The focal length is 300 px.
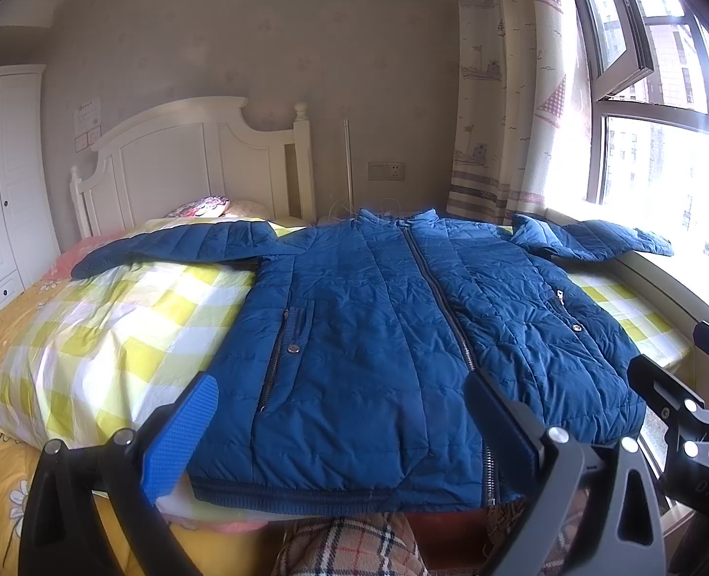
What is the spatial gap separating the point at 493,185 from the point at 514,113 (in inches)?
12.94

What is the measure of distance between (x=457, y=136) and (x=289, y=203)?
32.30 inches

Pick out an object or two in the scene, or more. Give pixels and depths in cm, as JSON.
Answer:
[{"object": "blue padded jacket", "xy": [391, 339], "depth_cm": 29.3}, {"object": "white headboard", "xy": [188, 165], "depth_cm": 122.7}, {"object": "bed", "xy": [115, 339], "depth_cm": 27.8}]

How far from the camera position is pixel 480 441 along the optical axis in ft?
0.66

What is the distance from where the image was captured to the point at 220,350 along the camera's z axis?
29.5 cm

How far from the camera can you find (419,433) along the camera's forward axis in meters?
0.20

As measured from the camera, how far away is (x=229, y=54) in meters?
1.02

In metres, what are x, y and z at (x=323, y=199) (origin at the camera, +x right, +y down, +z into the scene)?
(-0.148, -0.423, 1.388)

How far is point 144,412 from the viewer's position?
0.22 meters

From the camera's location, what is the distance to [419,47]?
104.5 centimetres

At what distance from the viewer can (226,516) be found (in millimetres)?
184

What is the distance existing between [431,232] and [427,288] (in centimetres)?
24.9

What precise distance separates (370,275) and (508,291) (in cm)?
20.2

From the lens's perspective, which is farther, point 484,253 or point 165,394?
point 484,253

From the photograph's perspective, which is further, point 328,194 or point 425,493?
point 328,194

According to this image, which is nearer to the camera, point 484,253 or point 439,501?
point 439,501

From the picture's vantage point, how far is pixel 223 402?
0.23 metres

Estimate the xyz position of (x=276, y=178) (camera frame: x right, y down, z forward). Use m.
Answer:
(-0.359, -0.512, 1.297)
